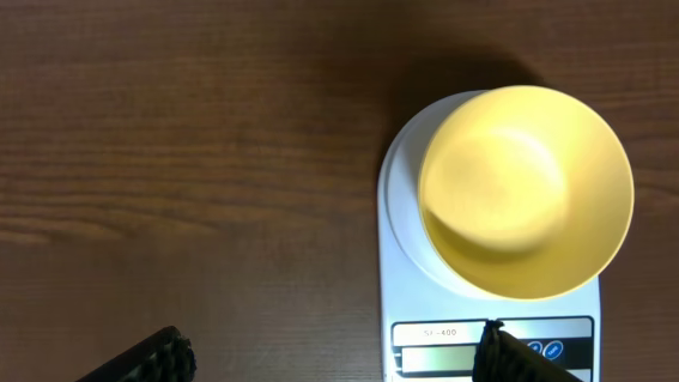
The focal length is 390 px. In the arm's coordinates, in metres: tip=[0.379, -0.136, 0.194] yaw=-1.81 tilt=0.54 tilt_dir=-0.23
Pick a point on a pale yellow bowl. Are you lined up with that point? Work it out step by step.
Pale yellow bowl: at (526, 181)
Where the gripper would land: (335, 283)
Offset right in the image ≈ 0.127 m
Offset up in the image ≈ 0.072 m
Image right, in the arm's axes = (cos(yaw), sin(yaw)) = (cos(-1.81), sin(-1.81)) = (-0.237, -0.972)
Image up, in the arm's axes = (-sin(yaw), cos(yaw)) = (0.972, -0.237)
Move = offset right × image right + offset up × image up = 0.127 × (-0.237, -0.972) + 0.072 × (0.972, -0.237) = (0.040, -0.141) m
New position = tip + move = (0.379, -0.136) + (0.040, -0.141) = (0.419, -0.277) m
Distance to move = √(0.040² + (-0.141)²) = 0.147 m
Lined up (within 0.02 m)? 0.147 ≥ 0.02, so no
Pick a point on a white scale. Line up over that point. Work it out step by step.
White scale: at (437, 309)
Where the gripper would land: (335, 283)
Offset right in the image ≈ 0.072 m
Offset up in the image ≈ -0.015 m
Image right, in the arm's axes = (cos(yaw), sin(yaw)) = (cos(-1.81), sin(-1.81)) = (-0.237, -0.972)
Image up, in the arm's axes = (-sin(yaw), cos(yaw)) = (0.972, -0.237)
Move = offset right × image right + offset up × image up = 0.072 × (-0.237, -0.972) + (-0.015) × (0.972, -0.237) = (-0.032, -0.066) m
New position = tip + move = (0.379, -0.136) + (-0.032, -0.066) = (0.347, -0.202) m
Distance to move = √((-0.032)² + (-0.066)²) = 0.073 m
Lined up to begin with (within 0.02 m)? 0.073 ≥ 0.02, so no
